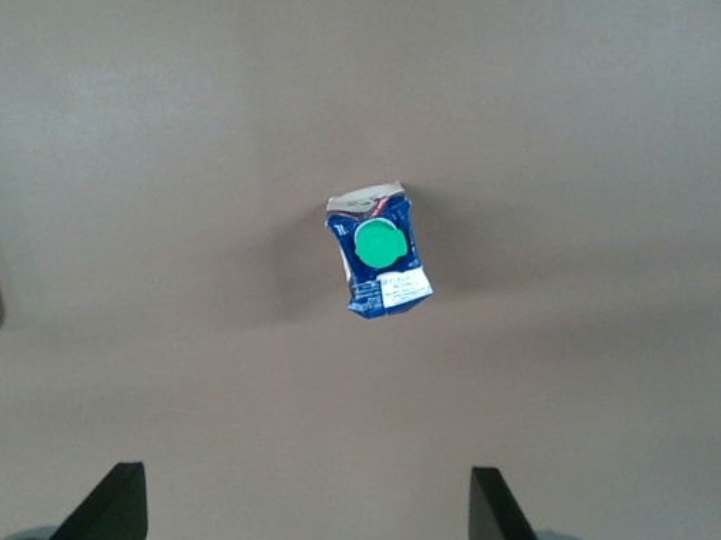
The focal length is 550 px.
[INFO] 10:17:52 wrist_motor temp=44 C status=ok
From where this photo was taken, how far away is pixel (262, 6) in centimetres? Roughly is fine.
53 cm
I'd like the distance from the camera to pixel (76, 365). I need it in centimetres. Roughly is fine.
61 cm
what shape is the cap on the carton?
Round
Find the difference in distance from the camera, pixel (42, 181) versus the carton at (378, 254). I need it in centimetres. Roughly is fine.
19 cm
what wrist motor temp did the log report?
44 C
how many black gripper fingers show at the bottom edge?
Two
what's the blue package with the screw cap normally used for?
Holding a drink or other liquid
